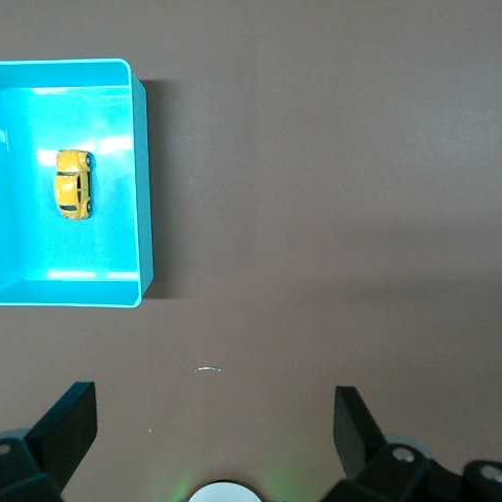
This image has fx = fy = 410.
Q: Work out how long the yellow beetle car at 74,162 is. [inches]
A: Around 4.0 in
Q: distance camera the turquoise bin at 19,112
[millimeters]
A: Around 612 mm
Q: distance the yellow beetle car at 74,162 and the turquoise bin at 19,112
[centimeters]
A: Around 12.3 cm
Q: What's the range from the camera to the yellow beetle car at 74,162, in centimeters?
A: Around 59.7 cm
